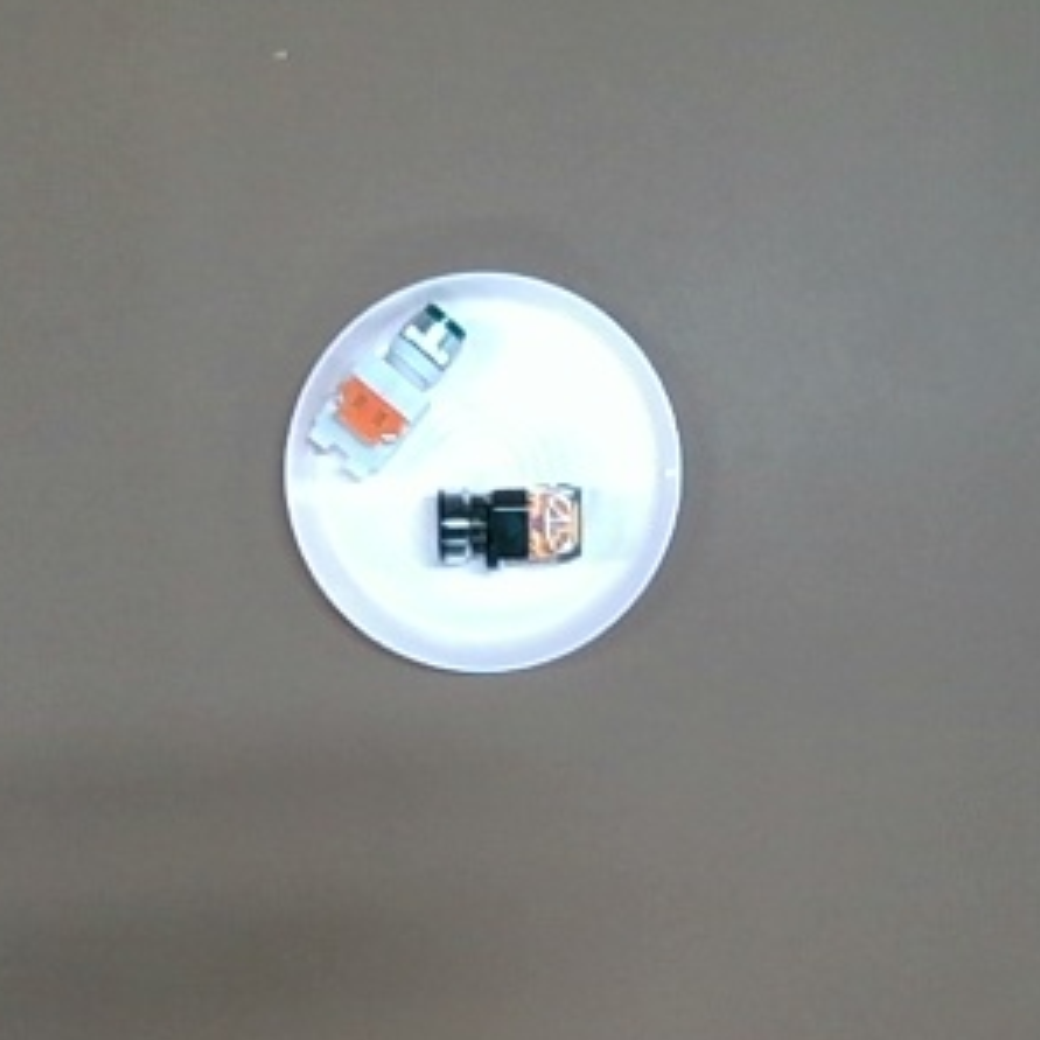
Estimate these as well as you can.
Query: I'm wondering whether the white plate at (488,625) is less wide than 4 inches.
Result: No
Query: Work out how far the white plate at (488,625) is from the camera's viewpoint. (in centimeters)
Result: 65 centimeters
